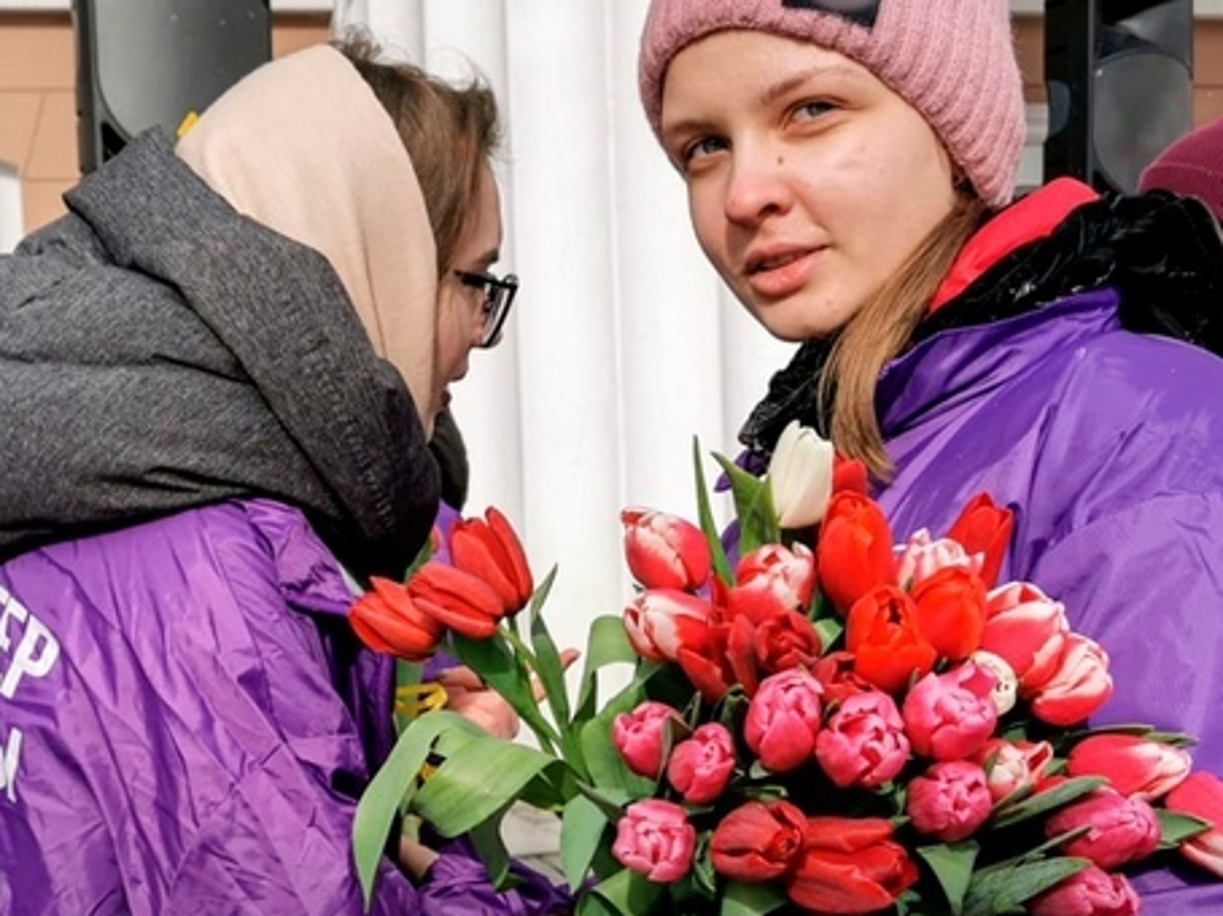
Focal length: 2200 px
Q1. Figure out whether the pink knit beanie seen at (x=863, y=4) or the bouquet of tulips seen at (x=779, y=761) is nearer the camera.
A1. bouquet of tulips

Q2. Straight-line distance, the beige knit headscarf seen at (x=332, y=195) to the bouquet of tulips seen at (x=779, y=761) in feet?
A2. 1.9

